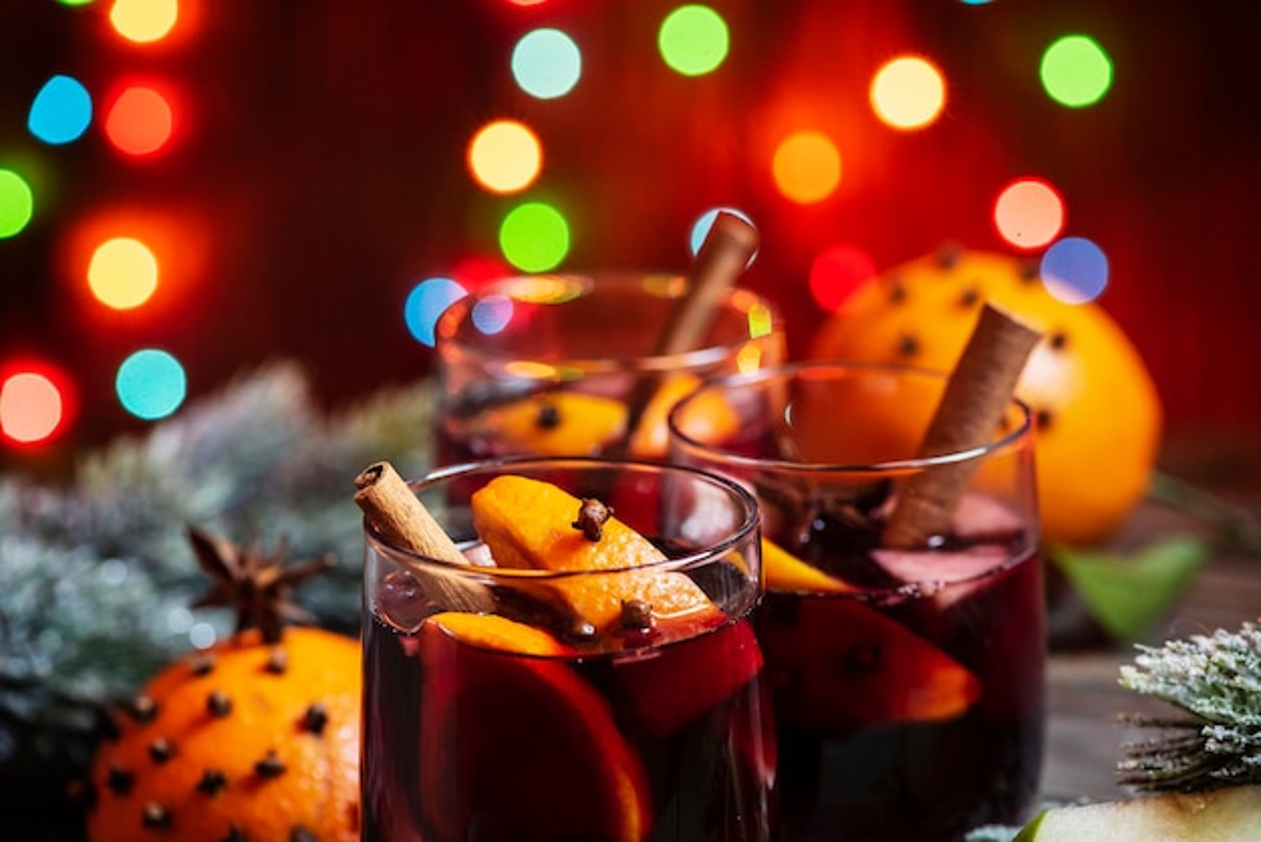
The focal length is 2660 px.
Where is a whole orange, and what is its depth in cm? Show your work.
Pixel: (1054, 379)
Edges: (881, 274), (1151, 468)
Apparent span = sqrt((1151 - 881)**2 + (468 - 274)**2) = 332 px
Physical span ~ 8.2 cm
Distance = focal length * physical span / apparent span = 2660 * 8.2 / 332 = 65.7 cm
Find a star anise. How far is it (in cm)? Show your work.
Pixel: (252, 583)
Edges: (194, 554), (311, 617)
Apparent span = sqrt((311 - 194)**2 + (617 - 554)**2) = 133 px
Physical span ~ 2.7 cm
Distance = focal length * physical span / apparent span = 2660 * 2.7 / 133 = 54.0 cm
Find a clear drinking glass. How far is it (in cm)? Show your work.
Pixel: (581, 365)
Edges: (440, 389), (782, 329)
Apparent span = sqrt((782 - 440)**2 + (389 - 329)**2) = 347 px
Physical span ~ 7.7 cm
Distance = focal length * physical span / apparent span = 2660 * 7.7 / 347 = 59.0 cm
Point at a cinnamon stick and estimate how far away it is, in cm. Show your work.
Pixel: (961, 426)
Edges: (905, 546), (1012, 317)
Apparent span = sqrt((1012 - 905)**2 + (546 - 317)**2) = 253 px
Physical span ~ 4.9 cm
Distance = focal length * physical span / apparent span = 2660 * 4.9 / 253 = 51.5 cm
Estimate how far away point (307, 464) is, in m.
0.683
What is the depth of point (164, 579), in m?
0.627
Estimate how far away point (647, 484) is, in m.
0.473
